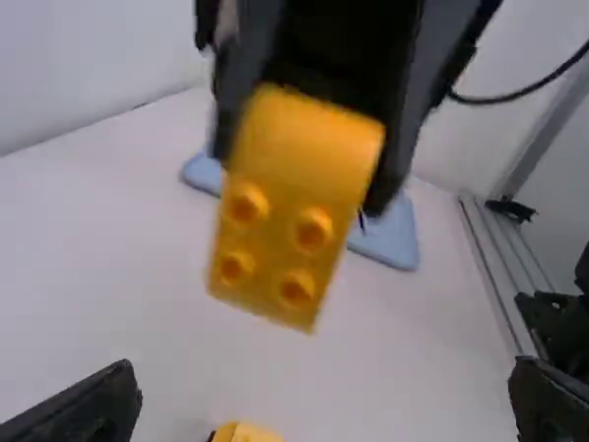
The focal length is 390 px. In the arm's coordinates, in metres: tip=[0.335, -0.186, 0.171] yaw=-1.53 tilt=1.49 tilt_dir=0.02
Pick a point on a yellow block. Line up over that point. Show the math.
Yellow block: pixel (291, 221)
Where the gripper would land: below the image
Offset right in the image ≈ -0.019 m
Offset up in the image ≈ 0.012 m
Image right, in the arm's axes = (cos(yaw), sin(yaw)) = (cos(-1.53), sin(-1.53)) = (0.041, -0.999)
Image up, in the arm's axes = (-sin(yaw), cos(yaw)) = (0.999, 0.041)
Move = offset right × image right + offset up × image up = -0.019 × (0.041, -0.999) + 0.012 × (0.999, 0.041) = (0.011, 0.019) m
New position = tip + move = (0.335, -0.186) + (0.011, 0.019) = (0.346, -0.167) m
Length of the move = √(0.011² + 0.019²) = 0.022 m
Lined up before moving (within 0.02 m)? 0.022 ≥ 0.02, so no
